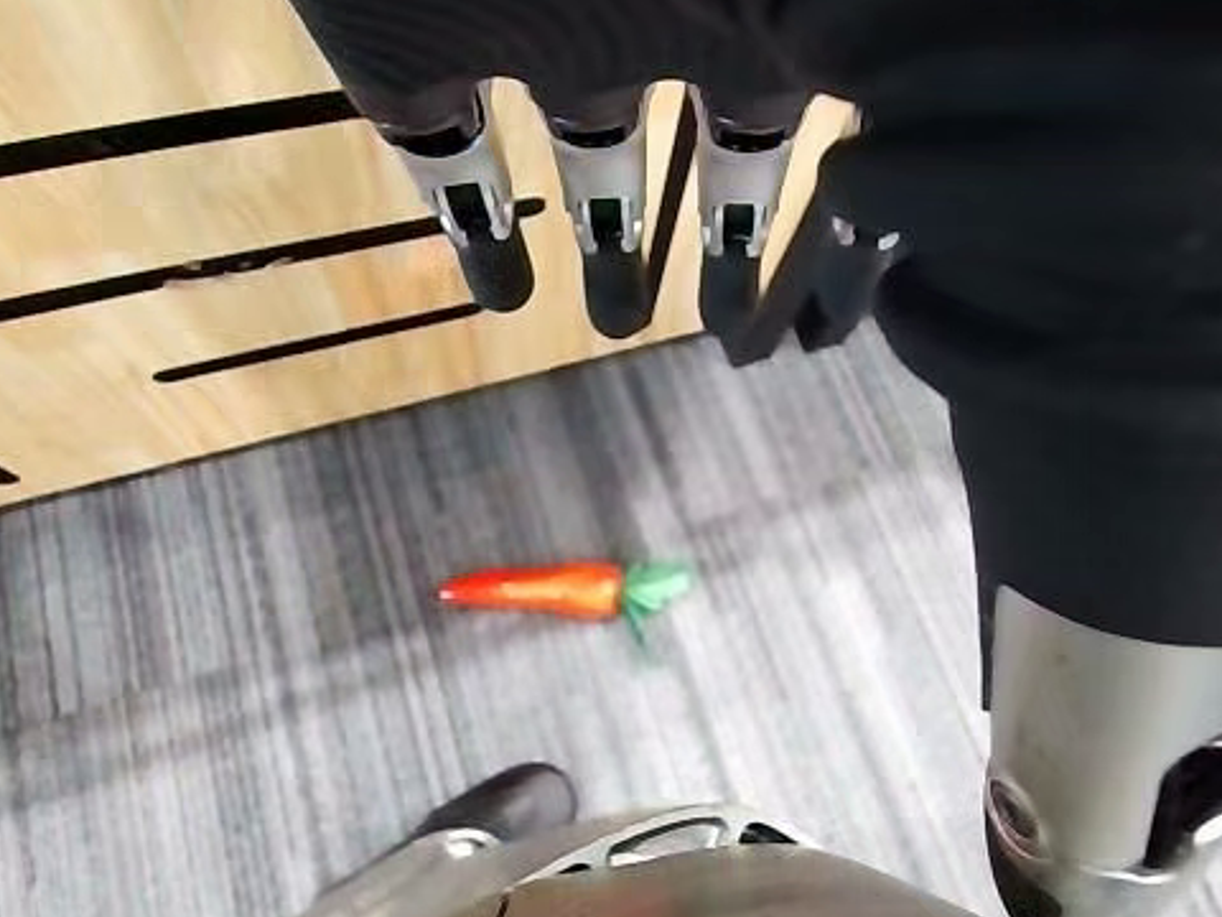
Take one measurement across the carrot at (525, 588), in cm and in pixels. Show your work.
True size ≈ 19.2 cm
Opposite edges: (439, 585), (680, 594)
Size in the image = sqrt((680 - 439)^2 + (594 - 585)^2) = 241 px
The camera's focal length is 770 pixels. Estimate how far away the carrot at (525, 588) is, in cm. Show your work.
Distance = focal length * true size / size in the image = 770 * 19.2 / 241 = 61.3 cm
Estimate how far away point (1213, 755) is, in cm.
7.7
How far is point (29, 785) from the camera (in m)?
0.53
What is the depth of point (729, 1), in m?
0.06
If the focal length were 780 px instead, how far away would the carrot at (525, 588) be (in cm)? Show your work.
Distance = focal length * true size / size in the image = 780 * 19.2 / 241 = 62.1 cm
